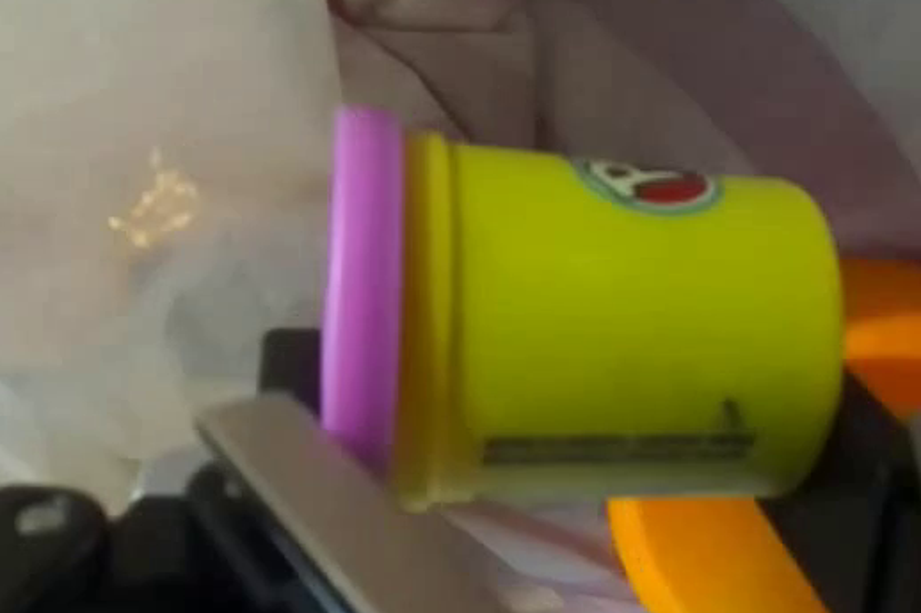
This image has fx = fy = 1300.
gripper opening for the small yellow can	38 millimeters
the purple lid camera depth	134 millimeters
depth at the small yellow can	136 millimeters
